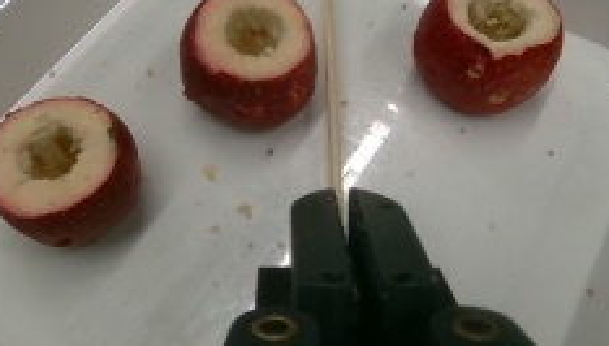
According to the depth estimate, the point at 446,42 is 4.8 inches from the camera.
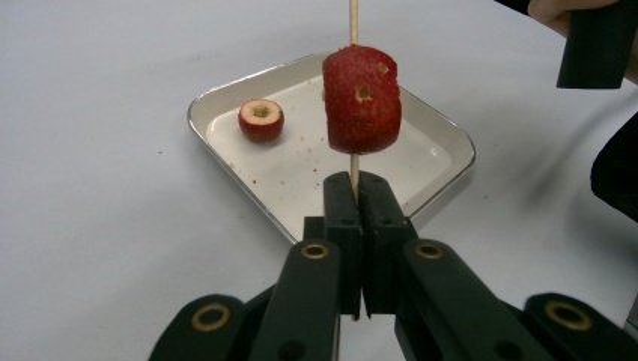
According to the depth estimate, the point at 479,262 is 7.2 inches from the camera.
